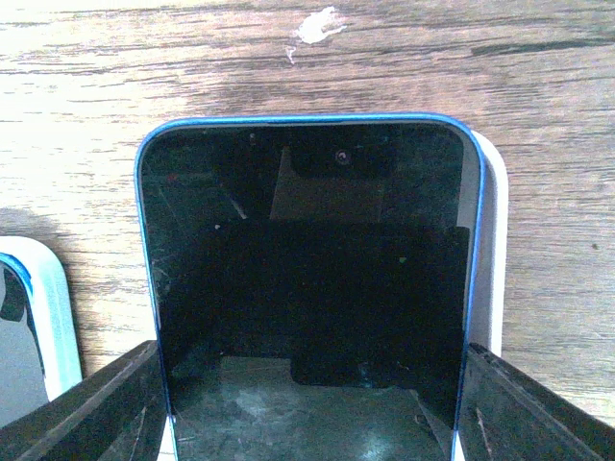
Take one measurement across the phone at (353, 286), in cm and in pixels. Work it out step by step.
Real size ≈ 7.2 cm
Opposite edges: (151, 288), (473, 285)
Apparent size = √((473 - 151)² + (288 - 285)²) = 322 px
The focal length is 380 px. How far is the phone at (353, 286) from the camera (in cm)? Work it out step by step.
Distance = focal length × real size / apparent size = 380 × 7.2 / 322 = 8.5 cm
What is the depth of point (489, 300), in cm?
9.6
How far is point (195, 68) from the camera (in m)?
0.099
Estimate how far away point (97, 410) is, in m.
0.060
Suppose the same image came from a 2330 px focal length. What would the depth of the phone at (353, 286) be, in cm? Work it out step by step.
Distance = focal length × real size / apparent size = 2330 × 7.2 / 322 = 52.1 cm
